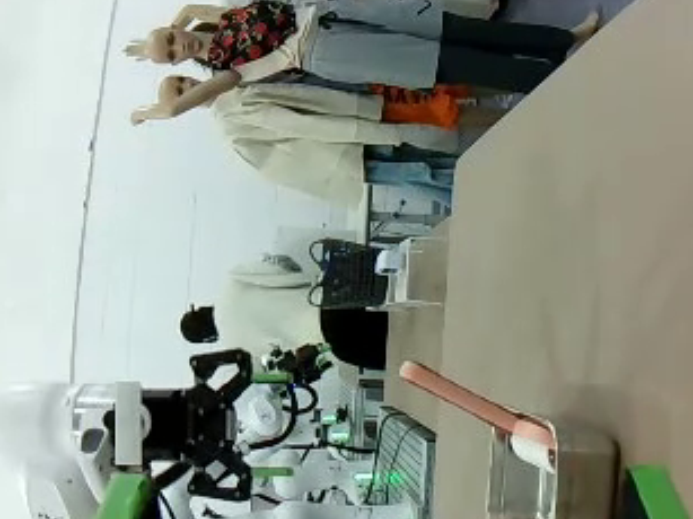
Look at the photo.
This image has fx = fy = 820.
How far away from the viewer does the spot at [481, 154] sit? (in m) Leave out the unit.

1.142

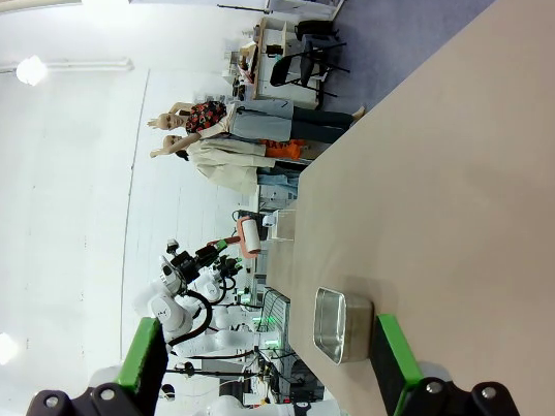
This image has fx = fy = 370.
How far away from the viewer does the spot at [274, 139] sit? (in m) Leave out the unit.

3.039

